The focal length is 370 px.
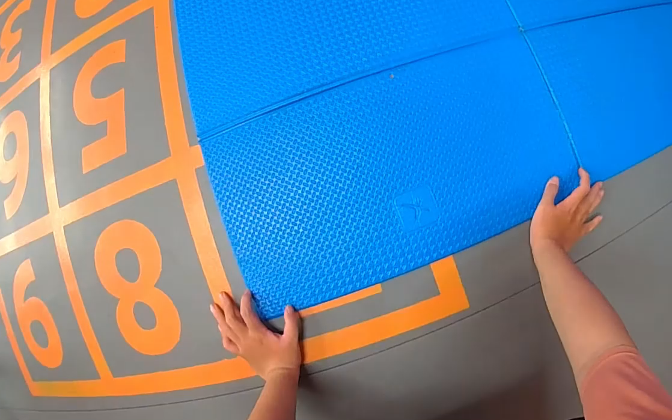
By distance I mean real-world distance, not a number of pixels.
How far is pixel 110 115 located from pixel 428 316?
0.720 m

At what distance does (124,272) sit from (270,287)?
30.4 centimetres

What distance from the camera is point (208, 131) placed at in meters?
0.608

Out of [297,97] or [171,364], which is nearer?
[297,97]

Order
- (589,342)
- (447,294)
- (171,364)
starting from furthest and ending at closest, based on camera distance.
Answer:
(171,364) > (447,294) > (589,342)

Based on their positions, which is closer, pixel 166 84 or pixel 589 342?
pixel 589 342

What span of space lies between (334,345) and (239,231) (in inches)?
9.69

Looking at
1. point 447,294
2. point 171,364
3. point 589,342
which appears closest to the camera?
point 589,342

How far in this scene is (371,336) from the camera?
595 mm

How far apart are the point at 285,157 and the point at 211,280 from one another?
0.247 m

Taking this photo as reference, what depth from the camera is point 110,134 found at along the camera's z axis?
0.642 metres

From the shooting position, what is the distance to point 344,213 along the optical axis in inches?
23.30

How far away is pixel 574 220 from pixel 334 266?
41.5 cm

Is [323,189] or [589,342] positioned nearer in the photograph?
[589,342]

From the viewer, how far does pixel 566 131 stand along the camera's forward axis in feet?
1.836

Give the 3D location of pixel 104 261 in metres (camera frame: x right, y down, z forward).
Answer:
(-0.472, 0.115, 0.635)

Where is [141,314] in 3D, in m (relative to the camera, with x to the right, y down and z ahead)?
(-0.383, 0.208, 0.625)

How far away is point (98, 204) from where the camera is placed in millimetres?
637

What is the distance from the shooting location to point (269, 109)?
60.0 centimetres

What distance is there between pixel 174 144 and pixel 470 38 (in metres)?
0.566

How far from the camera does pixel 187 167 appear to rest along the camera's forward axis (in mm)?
619

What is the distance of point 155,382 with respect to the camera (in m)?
0.602

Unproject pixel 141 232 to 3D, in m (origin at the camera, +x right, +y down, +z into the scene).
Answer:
(-0.367, 0.050, 0.625)
